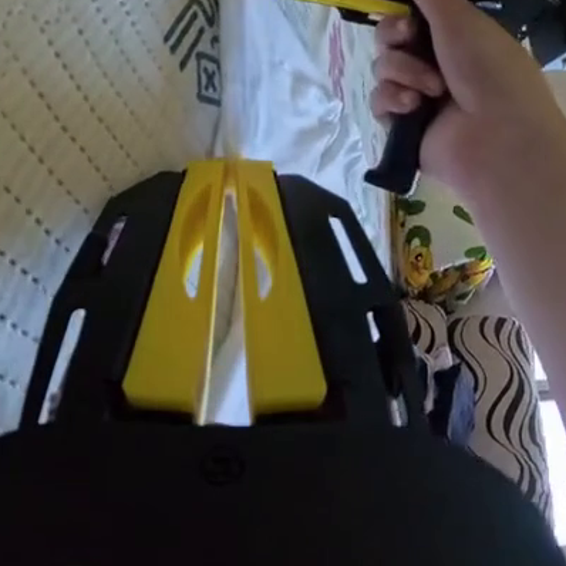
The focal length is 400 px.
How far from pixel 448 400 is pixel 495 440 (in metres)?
0.431

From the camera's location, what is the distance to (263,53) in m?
0.261

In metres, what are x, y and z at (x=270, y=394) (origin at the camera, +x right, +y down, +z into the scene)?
(-0.002, 0.020, 0.071)

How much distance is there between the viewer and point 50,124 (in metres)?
0.106

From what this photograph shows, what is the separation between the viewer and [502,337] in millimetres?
1511

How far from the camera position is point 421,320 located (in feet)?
5.022

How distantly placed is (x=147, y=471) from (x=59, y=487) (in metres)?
0.013

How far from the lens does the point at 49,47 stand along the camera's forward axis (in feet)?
0.325

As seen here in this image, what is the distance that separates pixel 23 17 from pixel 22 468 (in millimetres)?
122

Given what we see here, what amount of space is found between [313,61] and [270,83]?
0.452ft

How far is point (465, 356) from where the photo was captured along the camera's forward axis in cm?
146.5

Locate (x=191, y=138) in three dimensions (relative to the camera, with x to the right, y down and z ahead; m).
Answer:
(-0.045, -0.070, 0.184)

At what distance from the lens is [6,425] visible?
4.12 inches

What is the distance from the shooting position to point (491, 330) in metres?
1.533

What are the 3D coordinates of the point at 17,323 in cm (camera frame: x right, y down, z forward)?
(-7.9, 1.7, 10.8)

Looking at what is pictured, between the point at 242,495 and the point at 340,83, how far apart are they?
0.567 m

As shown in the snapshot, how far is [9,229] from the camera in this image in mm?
100

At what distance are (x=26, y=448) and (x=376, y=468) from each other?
0.051 meters
